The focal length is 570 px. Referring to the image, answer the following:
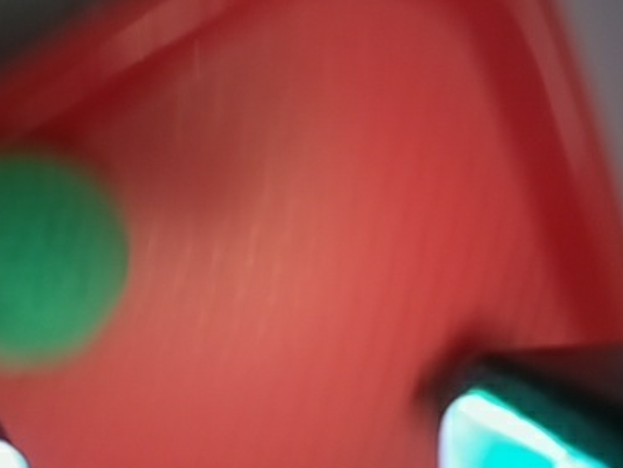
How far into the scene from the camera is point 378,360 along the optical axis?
0.17 meters

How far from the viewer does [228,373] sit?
15.2 cm

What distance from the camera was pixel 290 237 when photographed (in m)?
0.15

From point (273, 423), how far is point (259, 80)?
94mm

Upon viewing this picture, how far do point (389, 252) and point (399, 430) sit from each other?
0.186 ft

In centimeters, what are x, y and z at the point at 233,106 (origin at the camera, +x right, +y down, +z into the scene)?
(-1.9, -3.1, 13.9)

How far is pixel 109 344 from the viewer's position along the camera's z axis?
13.8cm

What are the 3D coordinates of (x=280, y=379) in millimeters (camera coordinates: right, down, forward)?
(-8, 40, 158)

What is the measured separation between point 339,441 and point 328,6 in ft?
0.40

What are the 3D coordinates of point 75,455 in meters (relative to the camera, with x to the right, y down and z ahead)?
(-0.061, 0.058, 0.141)

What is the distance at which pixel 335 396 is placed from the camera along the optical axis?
0.17 metres

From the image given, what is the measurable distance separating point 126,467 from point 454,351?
101mm

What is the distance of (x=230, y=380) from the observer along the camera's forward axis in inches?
6.03

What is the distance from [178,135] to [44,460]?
9.0 cm

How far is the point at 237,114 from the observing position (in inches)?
5.48

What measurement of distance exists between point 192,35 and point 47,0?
3.5cm

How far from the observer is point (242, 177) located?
0.14 metres

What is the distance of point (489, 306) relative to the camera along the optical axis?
0.584 feet
